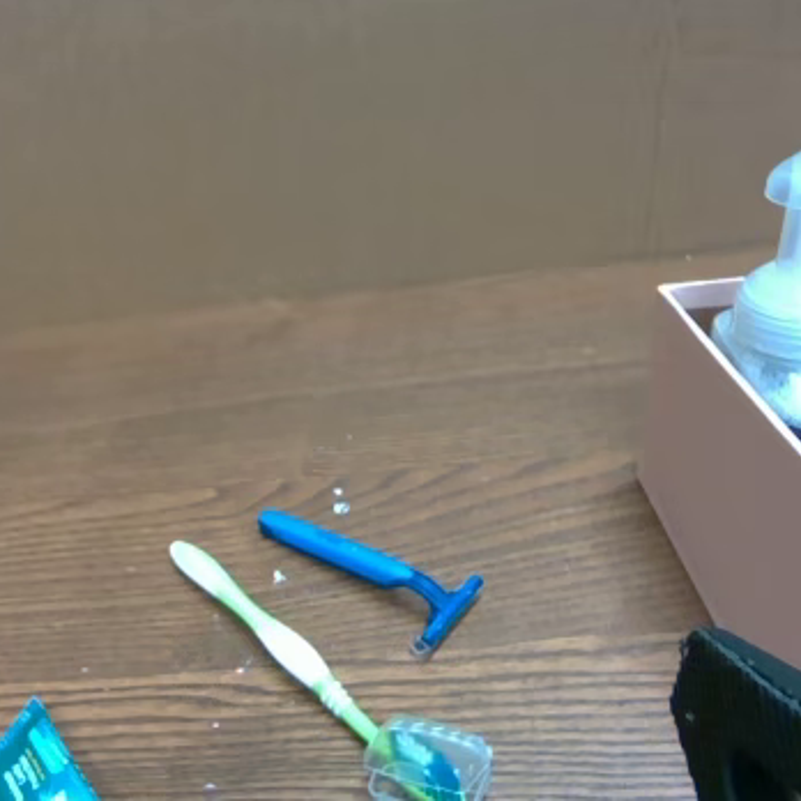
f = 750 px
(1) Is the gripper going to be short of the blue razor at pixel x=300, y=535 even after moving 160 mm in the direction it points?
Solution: Yes.
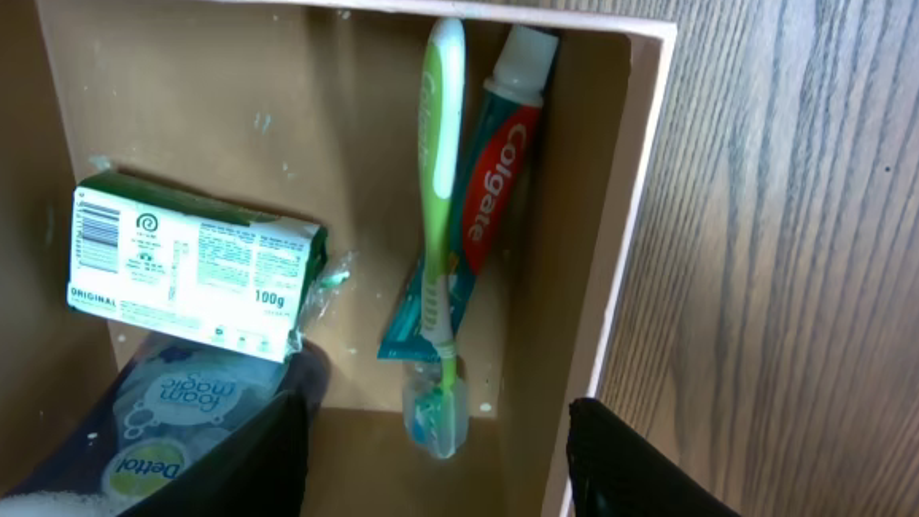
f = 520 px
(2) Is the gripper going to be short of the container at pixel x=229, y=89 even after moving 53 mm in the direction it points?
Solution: Yes.
